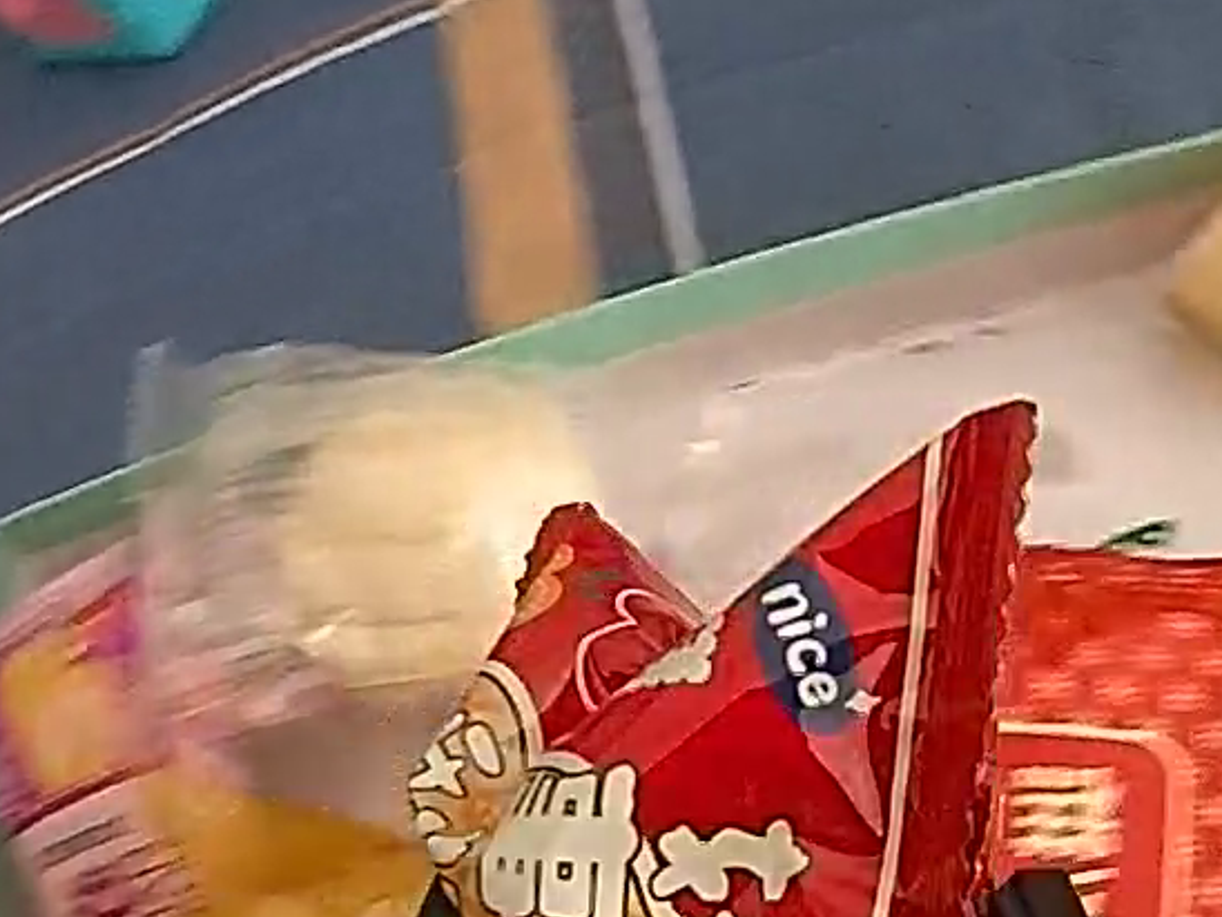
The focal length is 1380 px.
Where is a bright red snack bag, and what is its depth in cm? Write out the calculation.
Position in the image: (730, 882)
Edge pixels: (455, 861), (979, 877)
Size in pixels = sqrt((979 - 455)**2 + (877 - 861)**2) = 524 px
Actual size ~ 4.0 cm
Depth = focal length * actual size / size in pixels = 1380 * 4.0 / 524 = 10.5 cm
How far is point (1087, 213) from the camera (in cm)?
23.8
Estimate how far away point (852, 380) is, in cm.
25.6
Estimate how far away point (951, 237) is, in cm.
24.1
